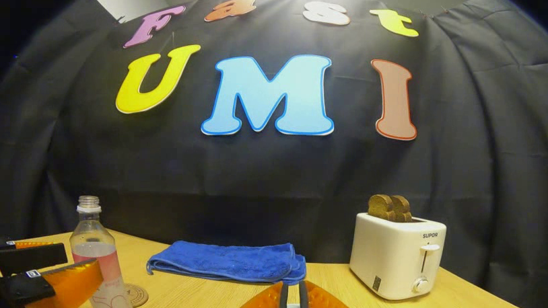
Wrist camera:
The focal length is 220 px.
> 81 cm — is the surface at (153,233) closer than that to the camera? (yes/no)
yes
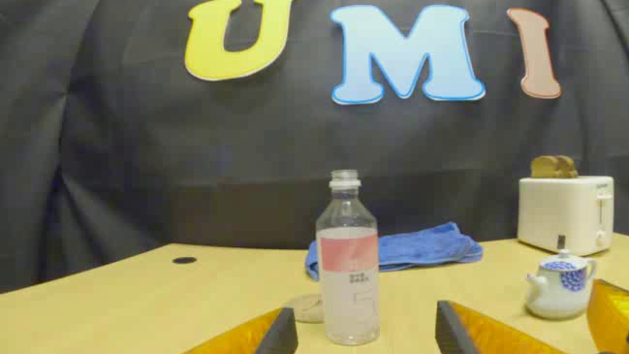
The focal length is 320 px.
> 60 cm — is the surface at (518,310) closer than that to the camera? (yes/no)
yes
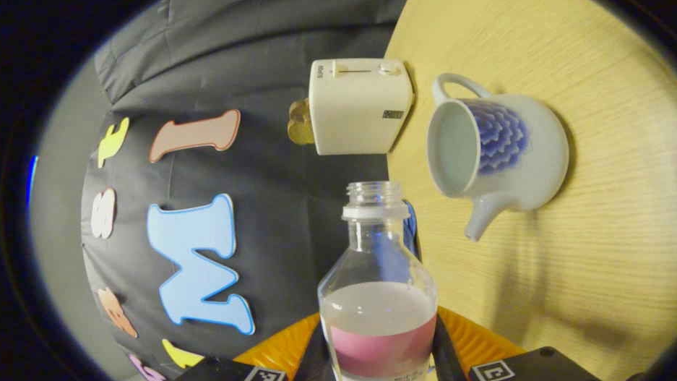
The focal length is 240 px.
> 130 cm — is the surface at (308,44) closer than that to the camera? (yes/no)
yes
